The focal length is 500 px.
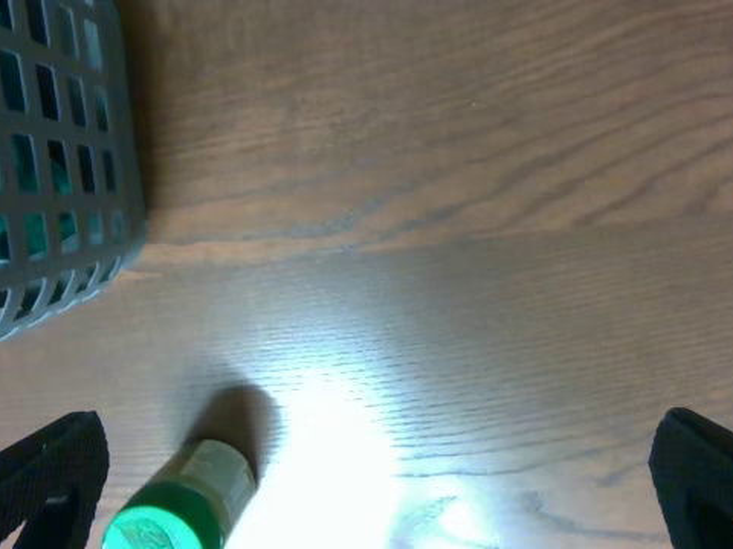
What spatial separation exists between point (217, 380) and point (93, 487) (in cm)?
28.2

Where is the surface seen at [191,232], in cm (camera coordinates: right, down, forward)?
(-12.1, -2.9, 34.9)

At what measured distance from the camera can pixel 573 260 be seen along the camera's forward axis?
0.31m

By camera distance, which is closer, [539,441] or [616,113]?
[616,113]

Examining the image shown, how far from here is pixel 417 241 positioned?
327mm

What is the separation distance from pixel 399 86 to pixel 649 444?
289mm

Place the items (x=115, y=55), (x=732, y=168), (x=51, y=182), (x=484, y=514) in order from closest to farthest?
(x=51, y=182) < (x=732, y=168) < (x=115, y=55) < (x=484, y=514)

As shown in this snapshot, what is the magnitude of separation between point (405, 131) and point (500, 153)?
0.06 m

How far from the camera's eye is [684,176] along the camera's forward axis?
0.30 meters

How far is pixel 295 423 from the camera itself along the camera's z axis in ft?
1.18

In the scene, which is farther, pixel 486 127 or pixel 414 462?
pixel 414 462

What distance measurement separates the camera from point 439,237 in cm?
32.4

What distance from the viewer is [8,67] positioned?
0.741 feet

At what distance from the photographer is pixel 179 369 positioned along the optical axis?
0.37m

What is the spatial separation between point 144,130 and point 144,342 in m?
0.15

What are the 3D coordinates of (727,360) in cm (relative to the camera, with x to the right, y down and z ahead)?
(23.3, 5.6, 30.8)

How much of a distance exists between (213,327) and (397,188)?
16.4 cm

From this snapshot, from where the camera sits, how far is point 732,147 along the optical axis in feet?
0.95

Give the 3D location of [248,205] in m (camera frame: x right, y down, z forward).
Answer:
(-0.080, -0.047, 0.340)

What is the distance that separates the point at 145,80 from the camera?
0.34 m

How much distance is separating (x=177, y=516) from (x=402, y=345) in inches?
6.68

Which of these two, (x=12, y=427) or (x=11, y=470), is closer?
(x=11, y=470)

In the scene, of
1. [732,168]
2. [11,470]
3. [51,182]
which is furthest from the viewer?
[732,168]
